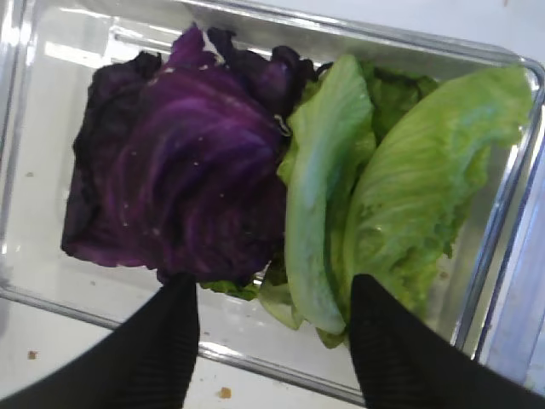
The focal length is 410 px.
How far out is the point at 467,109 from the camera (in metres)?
0.142

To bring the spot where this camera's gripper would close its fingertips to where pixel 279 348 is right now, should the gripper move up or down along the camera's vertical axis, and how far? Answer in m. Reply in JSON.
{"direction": "down", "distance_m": 0.048}

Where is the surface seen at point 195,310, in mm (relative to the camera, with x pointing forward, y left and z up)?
(114, 22, -33)

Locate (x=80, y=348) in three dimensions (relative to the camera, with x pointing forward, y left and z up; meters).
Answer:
(0.230, 0.107, -0.086)

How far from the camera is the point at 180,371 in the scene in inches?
4.01

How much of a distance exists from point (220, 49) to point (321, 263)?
0.325 feet

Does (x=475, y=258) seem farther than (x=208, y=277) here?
Yes

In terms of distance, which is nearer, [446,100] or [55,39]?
[446,100]

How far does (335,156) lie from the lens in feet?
0.525

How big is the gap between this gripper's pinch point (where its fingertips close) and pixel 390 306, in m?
0.036

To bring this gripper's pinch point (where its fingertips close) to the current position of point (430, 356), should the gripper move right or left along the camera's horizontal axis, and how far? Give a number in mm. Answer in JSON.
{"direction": "right", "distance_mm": 29}

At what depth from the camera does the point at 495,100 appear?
0.460 ft

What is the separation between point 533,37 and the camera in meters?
0.185

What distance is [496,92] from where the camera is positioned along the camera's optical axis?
0.461 ft

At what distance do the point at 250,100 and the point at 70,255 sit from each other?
0.124 meters

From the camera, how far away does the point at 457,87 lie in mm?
147

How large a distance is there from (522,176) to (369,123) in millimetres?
82

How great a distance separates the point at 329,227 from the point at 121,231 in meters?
0.092

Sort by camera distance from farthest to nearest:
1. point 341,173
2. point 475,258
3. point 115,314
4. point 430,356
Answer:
1. point 115,314
2. point 475,258
3. point 341,173
4. point 430,356

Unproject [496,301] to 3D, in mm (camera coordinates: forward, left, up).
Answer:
(199, -105, -52)

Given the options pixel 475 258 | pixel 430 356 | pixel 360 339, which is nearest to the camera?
pixel 430 356

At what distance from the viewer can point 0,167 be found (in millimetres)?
224

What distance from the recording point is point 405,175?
15.2 cm

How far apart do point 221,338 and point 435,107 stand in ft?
0.504

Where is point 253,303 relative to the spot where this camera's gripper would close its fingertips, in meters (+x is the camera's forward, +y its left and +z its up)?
(0.095, 0.011, -0.025)

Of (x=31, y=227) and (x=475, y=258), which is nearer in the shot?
(x=475, y=258)

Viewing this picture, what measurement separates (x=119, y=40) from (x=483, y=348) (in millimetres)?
233
